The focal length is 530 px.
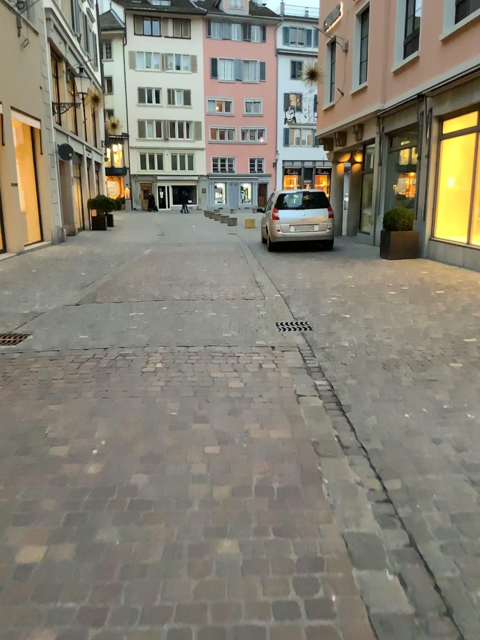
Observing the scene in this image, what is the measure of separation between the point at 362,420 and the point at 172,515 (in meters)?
1.39

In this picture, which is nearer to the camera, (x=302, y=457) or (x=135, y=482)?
(x=135, y=482)

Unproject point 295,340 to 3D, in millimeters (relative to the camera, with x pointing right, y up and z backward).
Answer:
(486, -234, -4633)

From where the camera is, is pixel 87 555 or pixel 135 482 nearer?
pixel 87 555

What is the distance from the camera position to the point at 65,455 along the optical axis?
2729 mm

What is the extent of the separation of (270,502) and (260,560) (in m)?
0.39

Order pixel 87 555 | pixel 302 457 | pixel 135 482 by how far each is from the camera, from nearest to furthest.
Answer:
pixel 87 555 → pixel 135 482 → pixel 302 457

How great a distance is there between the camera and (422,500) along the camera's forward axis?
2.31 meters

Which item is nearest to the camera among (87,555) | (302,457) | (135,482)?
(87,555)

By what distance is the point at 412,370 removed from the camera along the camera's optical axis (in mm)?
3873

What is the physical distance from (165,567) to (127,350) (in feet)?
8.93

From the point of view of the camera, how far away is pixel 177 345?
4543 millimetres

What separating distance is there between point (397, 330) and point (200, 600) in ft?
11.5

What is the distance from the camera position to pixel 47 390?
3.66 meters

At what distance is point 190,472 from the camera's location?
8.36ft

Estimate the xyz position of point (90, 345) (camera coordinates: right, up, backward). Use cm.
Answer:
(-128, -28, -461)

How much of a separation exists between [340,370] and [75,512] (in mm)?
2274

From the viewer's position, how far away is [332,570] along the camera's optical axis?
187 centimetres

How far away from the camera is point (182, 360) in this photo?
4195 mm

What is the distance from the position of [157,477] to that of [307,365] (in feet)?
6.02

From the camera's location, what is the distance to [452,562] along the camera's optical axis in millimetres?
1922

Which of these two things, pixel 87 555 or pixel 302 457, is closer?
pixel 87 555

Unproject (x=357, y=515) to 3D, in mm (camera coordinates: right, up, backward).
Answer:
(491, -837, -2213)
